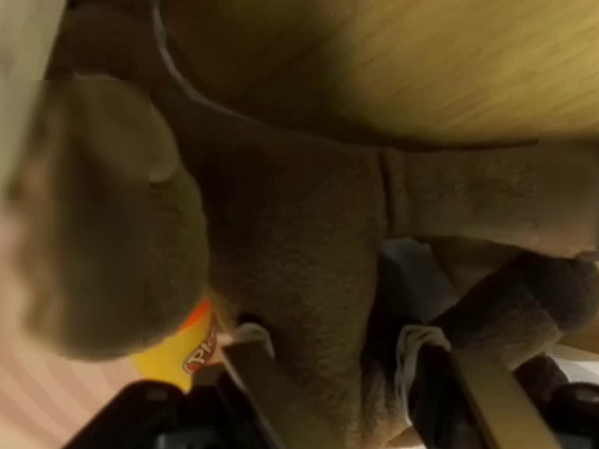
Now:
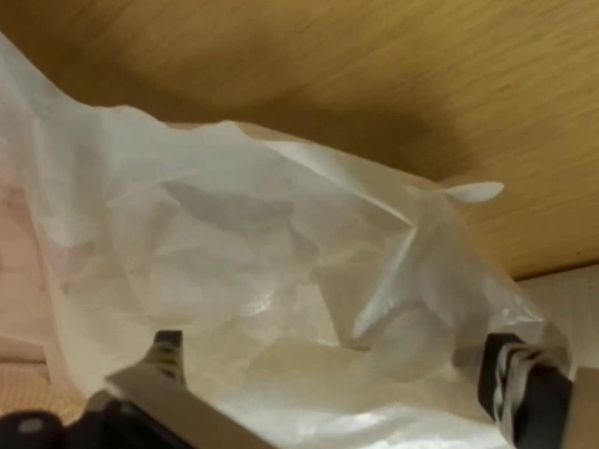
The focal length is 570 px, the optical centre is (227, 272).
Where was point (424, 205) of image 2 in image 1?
out of view
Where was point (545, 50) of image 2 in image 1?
out of view
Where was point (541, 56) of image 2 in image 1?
out of view
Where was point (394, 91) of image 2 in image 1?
out of view
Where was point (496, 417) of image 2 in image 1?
on the gripper
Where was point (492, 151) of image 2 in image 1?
out of view
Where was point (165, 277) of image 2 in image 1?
out of view
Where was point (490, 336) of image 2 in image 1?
on the gripper
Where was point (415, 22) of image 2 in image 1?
out of view
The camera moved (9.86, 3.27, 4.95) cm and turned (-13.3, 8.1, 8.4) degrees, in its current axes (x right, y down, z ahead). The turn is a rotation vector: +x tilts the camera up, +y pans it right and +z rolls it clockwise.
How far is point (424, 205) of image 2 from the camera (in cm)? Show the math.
Match in image 1: out of view, so can't triangulate
Depth ~ 17.8 cm
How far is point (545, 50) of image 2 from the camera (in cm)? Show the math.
Match in image 1: out of view, so can't triangulate
Depth ~ 15.0 cm
